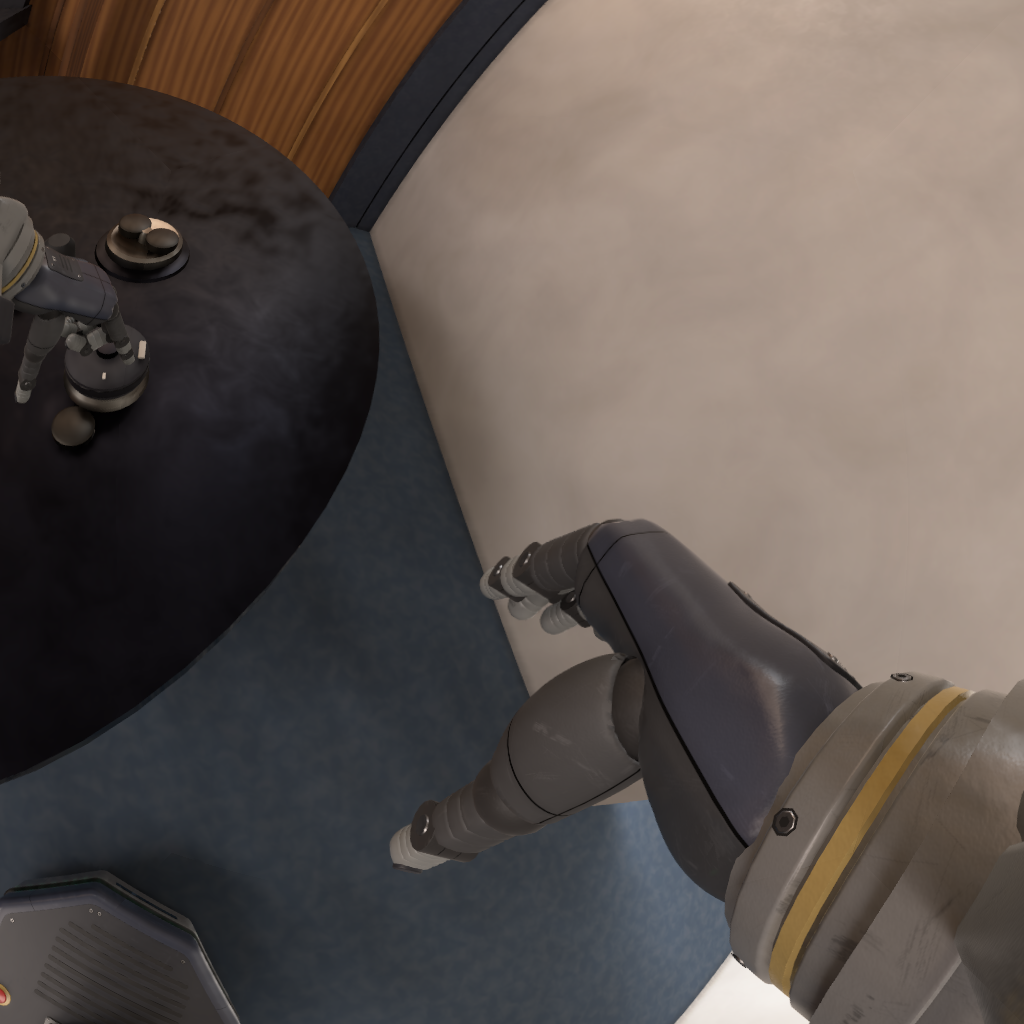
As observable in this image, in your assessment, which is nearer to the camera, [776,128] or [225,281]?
[225,281]

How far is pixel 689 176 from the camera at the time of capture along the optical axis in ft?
3.519

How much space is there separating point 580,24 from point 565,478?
1744mm

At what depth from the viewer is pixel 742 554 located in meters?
1.064

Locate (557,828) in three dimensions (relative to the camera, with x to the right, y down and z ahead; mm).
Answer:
(143, 995, 1367)

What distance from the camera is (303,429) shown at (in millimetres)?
566

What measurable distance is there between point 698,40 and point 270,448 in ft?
5.347

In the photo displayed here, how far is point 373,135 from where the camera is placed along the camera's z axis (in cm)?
177.8

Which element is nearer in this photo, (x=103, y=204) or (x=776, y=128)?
(x=103, y=204)

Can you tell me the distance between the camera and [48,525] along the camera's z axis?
1.059 feet

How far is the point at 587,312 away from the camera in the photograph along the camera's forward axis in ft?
4.431

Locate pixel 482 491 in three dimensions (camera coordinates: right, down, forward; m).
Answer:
(-0.100, -0.069, 1.699)

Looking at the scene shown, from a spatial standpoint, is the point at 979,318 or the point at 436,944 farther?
the point at 436,944

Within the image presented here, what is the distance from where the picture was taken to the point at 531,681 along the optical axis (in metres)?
1.562

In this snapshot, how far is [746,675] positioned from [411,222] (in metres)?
2.409

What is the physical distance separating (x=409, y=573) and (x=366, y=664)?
33.3cm

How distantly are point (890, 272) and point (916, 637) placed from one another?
75.5 centimetres

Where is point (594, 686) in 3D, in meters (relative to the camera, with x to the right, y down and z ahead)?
(0.016, 0.034, 0.094)

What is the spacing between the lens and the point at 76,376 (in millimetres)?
360

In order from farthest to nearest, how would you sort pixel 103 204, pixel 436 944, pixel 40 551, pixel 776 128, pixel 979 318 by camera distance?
pixel 436 944 > pixel 776 128 > pixel 979 318 > pixel 103 204 > pixel 40 551

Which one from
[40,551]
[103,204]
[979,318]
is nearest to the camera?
[40,551]

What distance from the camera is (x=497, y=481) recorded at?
164.4 centimetres

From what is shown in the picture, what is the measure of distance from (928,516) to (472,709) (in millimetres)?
1283
